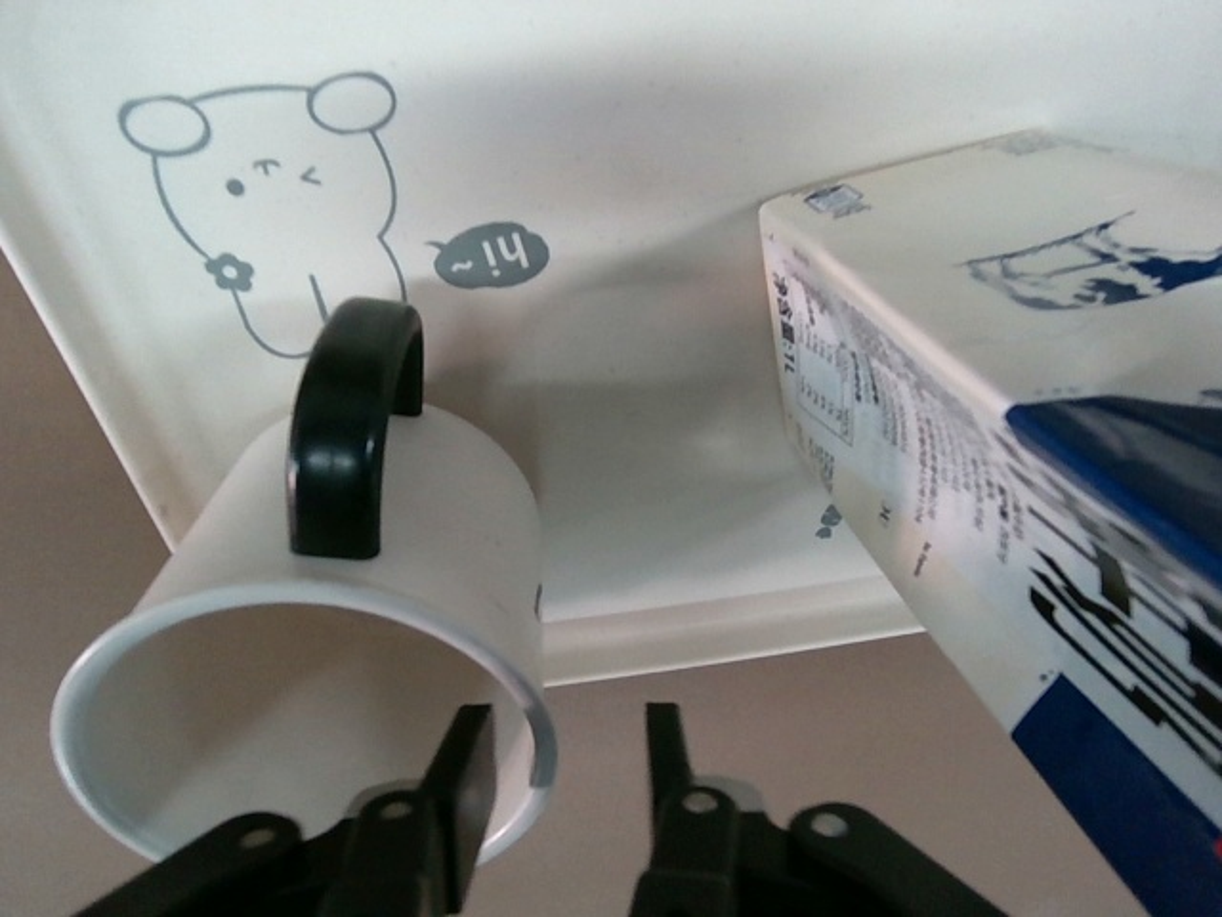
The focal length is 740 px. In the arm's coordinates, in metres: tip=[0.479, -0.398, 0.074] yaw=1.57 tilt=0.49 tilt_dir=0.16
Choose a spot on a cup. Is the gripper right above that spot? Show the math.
Cup: pixel (243, 639)
Spot straight below the gripper: (560, 535)
Error right in the image ~ -0.081 m
Error up in the image ~ 0.006 m (measured parallel to the ground, though from here the point appears below the landing spot)
Image right, in the arm's axes = (cos(yaw), sin(yaw)) = (cos(1.57), sin(1.57)) = (0.001, 1.000)
Image up, in the arm's axes = (-sin(yaw), cos(yaw)) = (-1.000, 0.001)
Move = error right * image right + error up * image up = -0.081 * (0.001, 1.000) + 0.006 * (-1.000, 0.001) = (-0.006, -0.081) m
Goal = tip + move = (0.479, -0.398) + (-0.006, -0.081) = (0.473, -0.479) m
Distance to move = sqrt((-0.006)**2 + (-0.081)**2) = 0.081 m
Lined up (within 0.02 m)? 0.081 >= 0.02, so no
